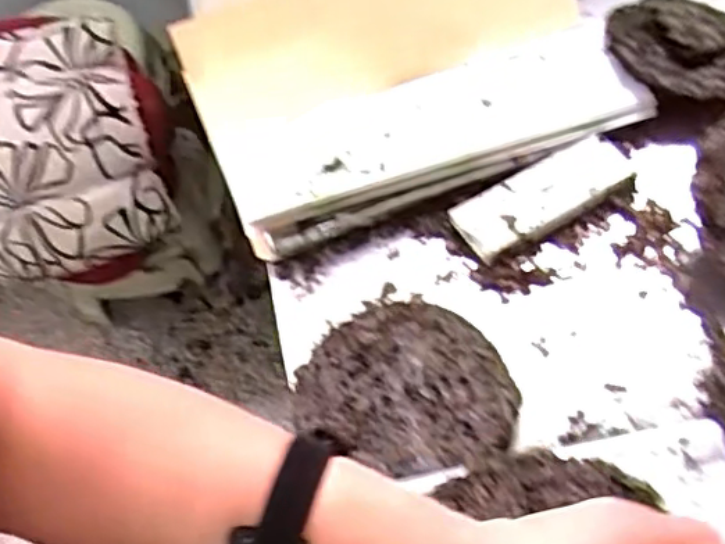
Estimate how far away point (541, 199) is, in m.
0.844
